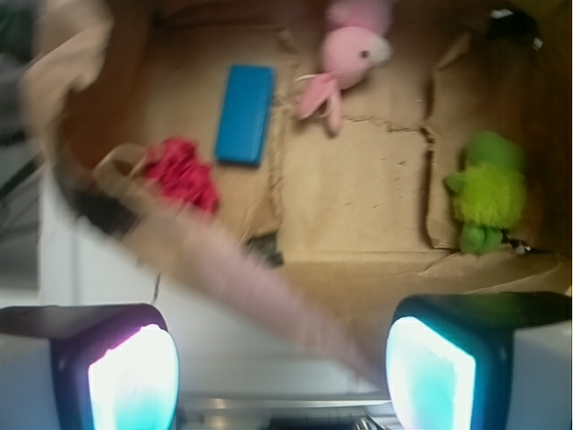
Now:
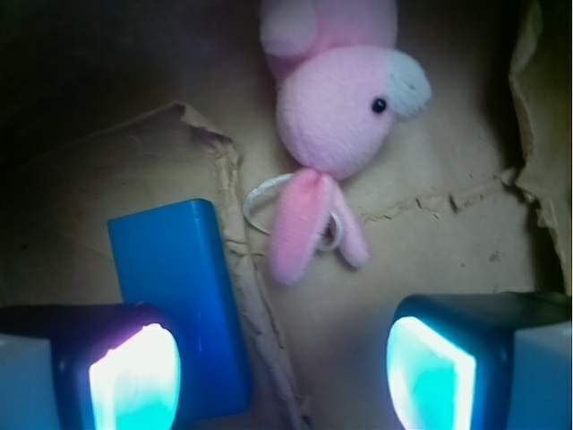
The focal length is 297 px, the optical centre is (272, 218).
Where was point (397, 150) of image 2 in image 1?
[372, 91]
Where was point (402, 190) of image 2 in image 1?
[367, 111]
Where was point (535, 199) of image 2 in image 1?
[433, 138]
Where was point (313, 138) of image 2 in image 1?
[333, 58]
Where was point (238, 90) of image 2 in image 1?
[307, 33]
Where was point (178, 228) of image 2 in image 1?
[260, 77]
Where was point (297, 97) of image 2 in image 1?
[333, 39]
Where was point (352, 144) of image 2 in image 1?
[348, 67]
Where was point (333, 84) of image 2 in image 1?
[349, 38]
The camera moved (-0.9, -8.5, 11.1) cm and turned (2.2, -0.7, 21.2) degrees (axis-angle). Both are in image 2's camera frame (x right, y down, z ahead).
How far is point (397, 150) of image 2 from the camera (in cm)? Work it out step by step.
Same point in image 1: (372, 91)
Lens distortion: small
Without the rotation = (372, 91) rotated by (-2.2, 0.7, -21.2) degrees = (324, 76)
Parallax in y = 76 - 150 = -74 px
Pixels from centre = 76 - 218 = -142 px
Depth = (focal length * move down - pixels from centre * move ahead) / parallax = (297 * (-8.5) - (-142) * 11.1) / (-74) = (-2524.5 - (-1576.2)) / (-74) = -948.3 / (-74) = 12.8 cm
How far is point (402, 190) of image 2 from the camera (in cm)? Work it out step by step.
Same point in image 1: (367, 111)
Lens distortion: small
Without the rotation = (367, 111) rotated by (-2.2, 0.7, -21.2) degrees = (327, 96)
Parallax in y = 96 - 190 = -94 px
Pixels from centre = 96 - 218 = -122 px
Depth = (focal length * move down - pixels from centre * move ahead) / parallax = (297 * (-8.5) - (-122) * 11.1) / (-94) = (-2524.5 - (-1354.2)) / (-94) = -1170.3 / (-94) = 12.4 cm
